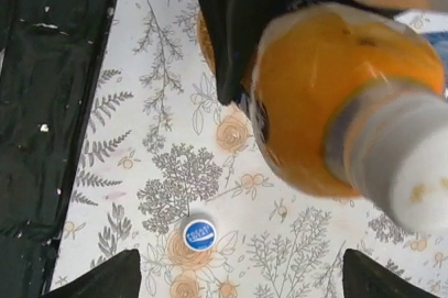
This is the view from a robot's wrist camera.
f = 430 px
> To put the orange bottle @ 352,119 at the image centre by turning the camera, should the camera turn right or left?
right
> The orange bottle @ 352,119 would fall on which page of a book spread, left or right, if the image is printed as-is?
right
